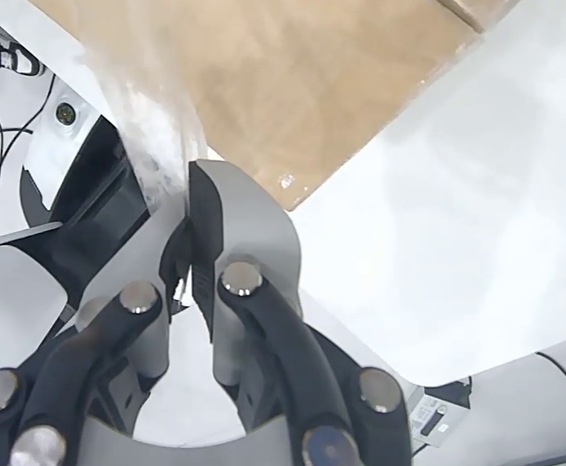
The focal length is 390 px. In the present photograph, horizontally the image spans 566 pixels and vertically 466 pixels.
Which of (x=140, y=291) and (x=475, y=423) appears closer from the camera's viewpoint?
(x=140, y=291)

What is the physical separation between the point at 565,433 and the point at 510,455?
0.672 ft

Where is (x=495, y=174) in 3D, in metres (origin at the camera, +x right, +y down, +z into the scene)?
(0.175, -0.048, 0.354)

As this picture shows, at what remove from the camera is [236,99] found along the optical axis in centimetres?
19.5

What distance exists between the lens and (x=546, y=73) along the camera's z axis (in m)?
0.300

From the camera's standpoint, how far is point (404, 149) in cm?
36.0

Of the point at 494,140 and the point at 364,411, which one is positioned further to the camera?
the point at 494,140

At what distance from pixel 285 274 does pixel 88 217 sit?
0.889 meters

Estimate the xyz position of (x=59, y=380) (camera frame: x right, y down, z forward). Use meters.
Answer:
(-0.038, 0.026, 0.067)

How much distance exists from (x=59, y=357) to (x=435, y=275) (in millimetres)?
404

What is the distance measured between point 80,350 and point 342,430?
4.7 centimetres

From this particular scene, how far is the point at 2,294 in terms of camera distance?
0.460 metres

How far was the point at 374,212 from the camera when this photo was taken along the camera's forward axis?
0.404 meters

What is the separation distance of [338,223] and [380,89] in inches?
9.96

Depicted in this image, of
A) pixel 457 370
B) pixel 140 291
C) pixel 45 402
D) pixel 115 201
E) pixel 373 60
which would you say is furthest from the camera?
pixel 115 201

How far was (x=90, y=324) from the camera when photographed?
0.255ft

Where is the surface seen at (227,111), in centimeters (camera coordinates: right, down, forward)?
(-2.8, -6.2, 20.0)

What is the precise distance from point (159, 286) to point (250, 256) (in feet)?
0.071

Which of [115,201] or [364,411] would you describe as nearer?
[364,411]

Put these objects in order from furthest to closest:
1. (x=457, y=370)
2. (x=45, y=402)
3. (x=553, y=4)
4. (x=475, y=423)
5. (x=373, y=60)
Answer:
(x=475, y=423) → (x=457, y=370) → (x=553, y=4) → (x=373, y=60) → (x=45, y=402)

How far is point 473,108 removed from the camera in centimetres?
32.7

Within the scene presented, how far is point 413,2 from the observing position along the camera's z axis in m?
0.152

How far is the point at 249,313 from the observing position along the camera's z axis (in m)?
0.080
